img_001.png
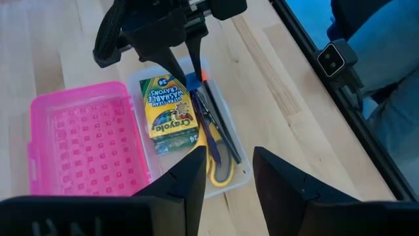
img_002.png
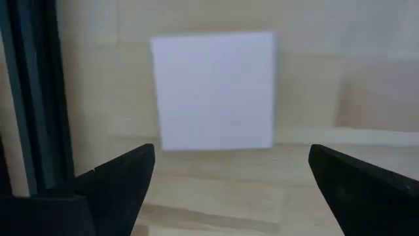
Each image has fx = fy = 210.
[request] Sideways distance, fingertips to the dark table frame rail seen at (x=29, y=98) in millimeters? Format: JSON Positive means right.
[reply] {"right_mm": -135}
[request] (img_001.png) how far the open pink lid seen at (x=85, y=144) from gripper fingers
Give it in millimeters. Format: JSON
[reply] {"result_mm": 292}
